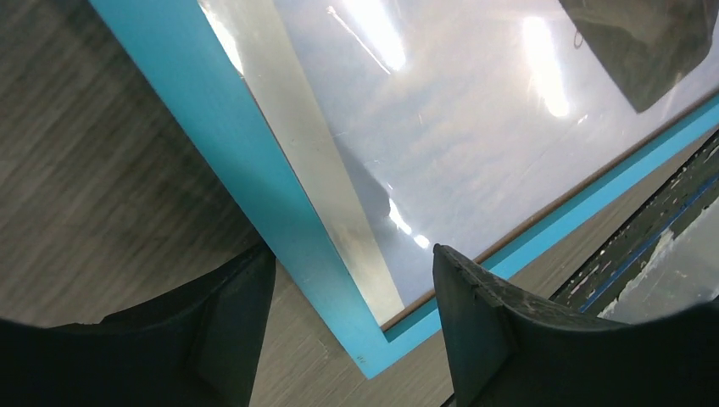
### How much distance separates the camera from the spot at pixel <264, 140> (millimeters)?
118

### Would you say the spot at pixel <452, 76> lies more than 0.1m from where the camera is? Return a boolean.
True

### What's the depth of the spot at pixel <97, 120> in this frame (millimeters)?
102

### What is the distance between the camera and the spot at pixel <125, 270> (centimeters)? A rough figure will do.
13

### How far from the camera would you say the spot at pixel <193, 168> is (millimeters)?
121

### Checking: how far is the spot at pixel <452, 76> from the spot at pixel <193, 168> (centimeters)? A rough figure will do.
10

